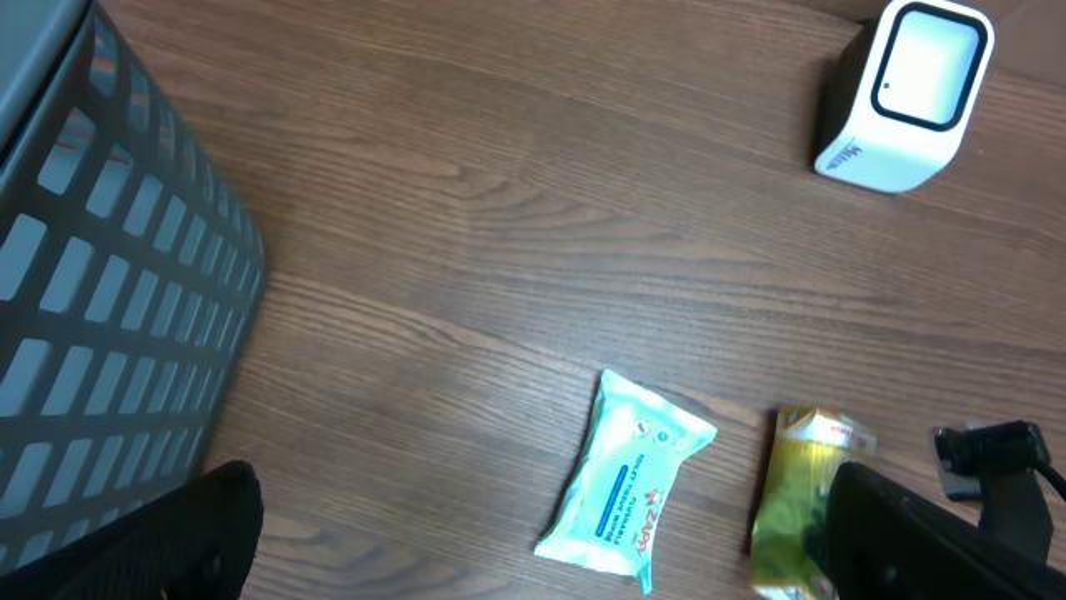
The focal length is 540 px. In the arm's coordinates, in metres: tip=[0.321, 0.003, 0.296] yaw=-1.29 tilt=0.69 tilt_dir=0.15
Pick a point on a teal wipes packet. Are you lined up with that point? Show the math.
Teal wipes packet: at (645, 434)
Spot straight below the gripper: (485, 444)
Error right in the picture ≈ 0.109 m
Error up in the picture ≈ 0.009 m
Picture right, in the arm's axes = (cos(yaw), sin(yaw)) = (cos(-1.29), sin(-1.29)) = (0.277, -0.961)
Picture up, in the arm's axes = (-sin(yaw), cos(yaw)) = (0.961, 0.277)
Move = error right × picture right + error up × picture up = 0.109 × (0.277, -0.961) + 0.009 × (0.961, 0.277) = (0.039, -0.102) m
Target = tip + move = (0.321, 0.003) + (0.039, -0.102) = (0.360, -0.099) m
Distance to move = √(0.039² + (-0.102)²) = 0.109 m
Lined up (within 0.02 m)? 0.109 ≥ 0.02, so no
